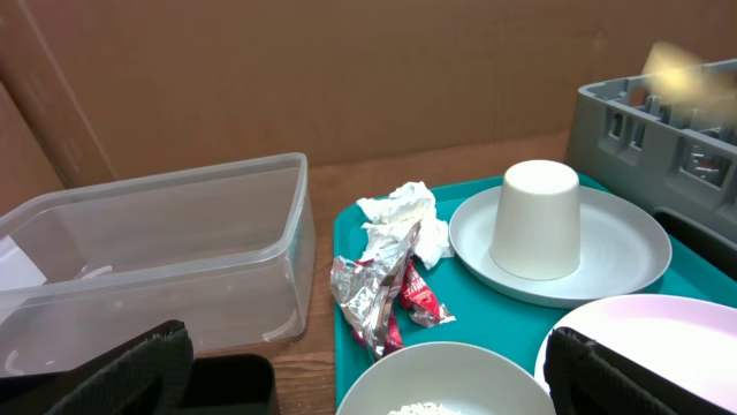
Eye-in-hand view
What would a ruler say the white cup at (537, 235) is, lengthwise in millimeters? 102 mm
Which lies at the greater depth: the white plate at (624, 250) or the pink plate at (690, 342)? the white plate
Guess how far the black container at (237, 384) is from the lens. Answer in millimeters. 257 mm
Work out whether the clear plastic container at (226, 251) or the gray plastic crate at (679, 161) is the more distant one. the clear plastic container
